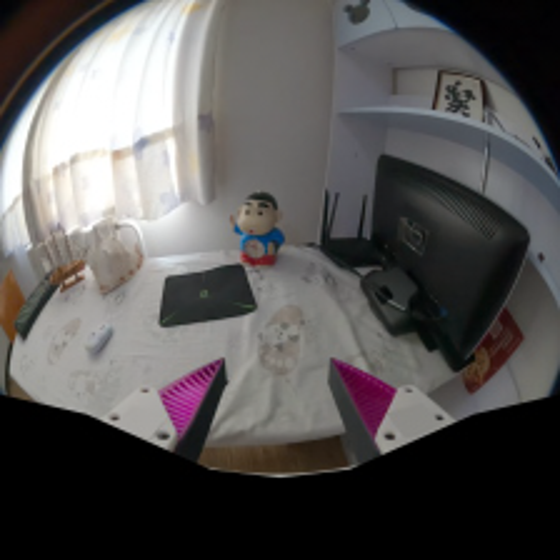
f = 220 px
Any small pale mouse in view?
yes
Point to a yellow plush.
No yellow plush in view, so I can't say.
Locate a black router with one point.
column 346, row 246
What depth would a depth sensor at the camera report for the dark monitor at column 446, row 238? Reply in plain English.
It's 0.339 meters away.
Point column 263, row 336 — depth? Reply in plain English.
Point column 263, row 336 sits about 0.474 meters away.
